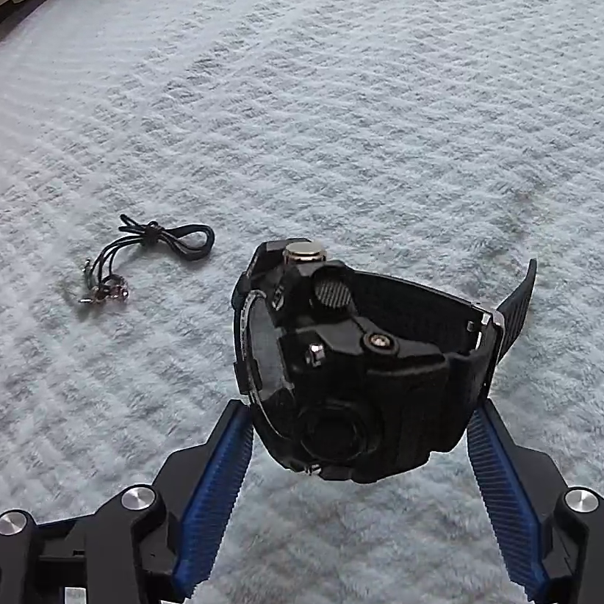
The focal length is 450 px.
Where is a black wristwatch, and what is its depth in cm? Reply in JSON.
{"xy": [362, 374], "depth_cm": 9.4}
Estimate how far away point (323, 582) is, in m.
0.139
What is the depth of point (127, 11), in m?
0.436
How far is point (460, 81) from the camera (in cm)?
27.0
